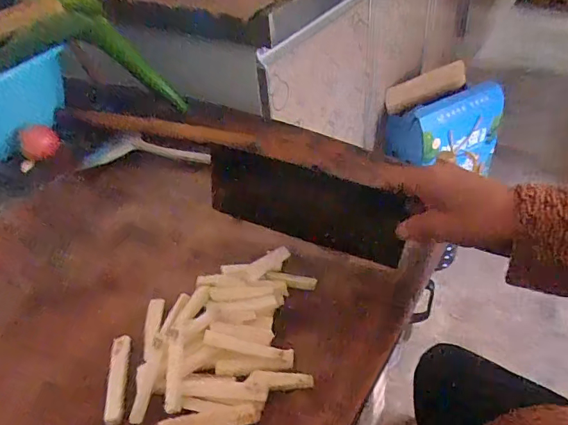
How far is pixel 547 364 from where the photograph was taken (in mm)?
1017

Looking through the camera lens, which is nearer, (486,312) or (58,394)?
(58,394)

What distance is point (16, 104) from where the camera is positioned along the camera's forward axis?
634mm

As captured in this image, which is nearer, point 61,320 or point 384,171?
point 61,320

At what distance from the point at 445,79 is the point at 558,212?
1092mm

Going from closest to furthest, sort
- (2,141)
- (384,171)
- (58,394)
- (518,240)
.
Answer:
(518,240)
(58,394)
(384,171)
(2,141)

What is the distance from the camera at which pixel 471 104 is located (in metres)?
1.15

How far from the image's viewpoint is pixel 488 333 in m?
1.08

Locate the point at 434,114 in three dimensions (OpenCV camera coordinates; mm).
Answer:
(377, -246, 1141)

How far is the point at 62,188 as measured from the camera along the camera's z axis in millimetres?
581

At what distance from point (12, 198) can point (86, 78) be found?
200mm

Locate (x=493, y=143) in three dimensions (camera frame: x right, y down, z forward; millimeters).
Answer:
(592, -194, 1286)

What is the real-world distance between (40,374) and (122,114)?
1.250 feet

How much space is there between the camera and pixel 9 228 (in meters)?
0.53

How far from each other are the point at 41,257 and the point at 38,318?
78 mm

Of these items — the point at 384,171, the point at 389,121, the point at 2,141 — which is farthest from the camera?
the point at 389,121

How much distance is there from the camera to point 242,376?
0.38 m

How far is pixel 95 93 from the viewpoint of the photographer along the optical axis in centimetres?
66.5

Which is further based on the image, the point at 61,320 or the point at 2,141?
the point at 2,141

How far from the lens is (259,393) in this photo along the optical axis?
1.211ft

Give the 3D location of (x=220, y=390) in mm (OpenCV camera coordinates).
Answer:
(-52, 144, 370)

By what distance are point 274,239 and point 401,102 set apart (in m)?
0.92

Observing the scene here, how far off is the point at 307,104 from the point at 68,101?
1.528 ft
